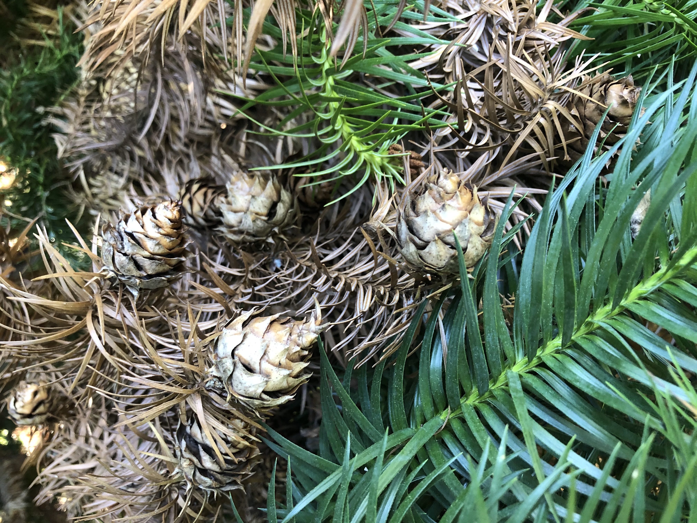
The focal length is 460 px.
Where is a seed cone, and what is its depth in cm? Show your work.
Location: (264, 357)
Opposite edges: (222, 382), (320, 318)
Span in pixels = sqrt((320 - 222)^2 + (382 - 318)^2) = 117 px
Actual span ≈ 3.5 cm
Distance from the camera = focal length * actual span / span in pixels = 460 * 3.5 / 117 = 13.8 cm
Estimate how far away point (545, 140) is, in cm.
16.0
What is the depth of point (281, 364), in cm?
13.7
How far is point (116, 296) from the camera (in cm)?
17.2
